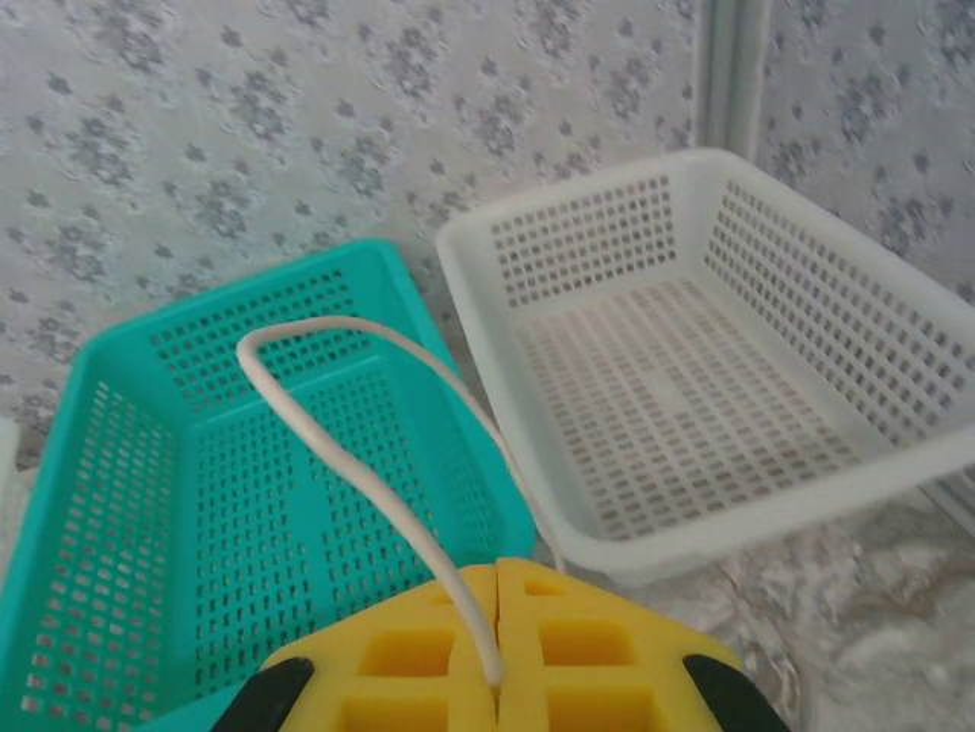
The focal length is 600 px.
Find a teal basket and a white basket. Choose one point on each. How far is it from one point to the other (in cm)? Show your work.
Teal basket: at (191, 542), depth ≈ 43.1 cm
White basket: at (716, 369), depth ≈ 46.0 cm
Offset across the image ≈ 41.3 cm
Depth offset = 46.0 − 43.1 = 2.9 cm
Straight-line distance = √(offset across the image² + depth offset²) = √(41.3² + 2.9²) = 41.4 cm
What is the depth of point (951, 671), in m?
0.29
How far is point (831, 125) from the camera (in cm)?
43.4
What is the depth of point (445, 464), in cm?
40.4
